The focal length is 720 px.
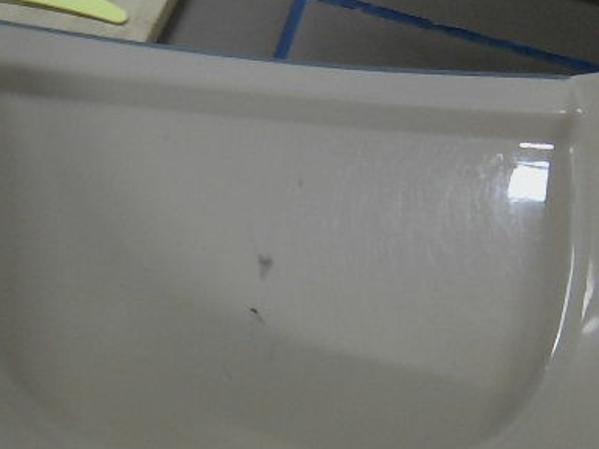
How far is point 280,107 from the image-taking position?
0.837ft

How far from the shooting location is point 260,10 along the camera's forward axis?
55.8 centimetres

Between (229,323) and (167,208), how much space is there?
0.045 metres

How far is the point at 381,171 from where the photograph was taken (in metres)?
0.253

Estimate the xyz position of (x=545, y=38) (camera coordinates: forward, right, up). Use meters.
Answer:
(0.572, 0.185, 0.140)

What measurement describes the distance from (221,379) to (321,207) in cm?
6.8

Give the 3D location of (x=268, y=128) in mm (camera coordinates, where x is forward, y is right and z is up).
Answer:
(254, -11, 33)

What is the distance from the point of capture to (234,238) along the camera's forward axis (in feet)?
0.777

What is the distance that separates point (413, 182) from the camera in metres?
0.253

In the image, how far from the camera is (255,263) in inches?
9.21

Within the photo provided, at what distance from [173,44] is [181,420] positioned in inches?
15.18

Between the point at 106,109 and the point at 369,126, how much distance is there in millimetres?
91

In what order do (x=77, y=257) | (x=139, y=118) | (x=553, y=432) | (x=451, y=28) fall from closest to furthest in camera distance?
(x=553, y=432) → (x=77, y=257) → (x=139, y=118) → (x=451, y=28)

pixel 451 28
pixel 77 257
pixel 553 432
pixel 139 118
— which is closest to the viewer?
pixel 553 432

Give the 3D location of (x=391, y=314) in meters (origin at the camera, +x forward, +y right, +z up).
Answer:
(0.232, 0.029, -0.029)

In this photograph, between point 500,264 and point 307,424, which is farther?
point 500,264

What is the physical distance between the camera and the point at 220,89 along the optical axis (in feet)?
0.827

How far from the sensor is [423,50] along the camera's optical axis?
0.556 m

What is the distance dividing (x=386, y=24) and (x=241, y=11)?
0.109 meters

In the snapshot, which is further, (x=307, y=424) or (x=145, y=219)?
(x=145, y=219)

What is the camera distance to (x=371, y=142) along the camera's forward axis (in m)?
0.257

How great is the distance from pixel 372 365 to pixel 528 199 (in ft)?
0.273

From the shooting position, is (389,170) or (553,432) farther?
(389,170)
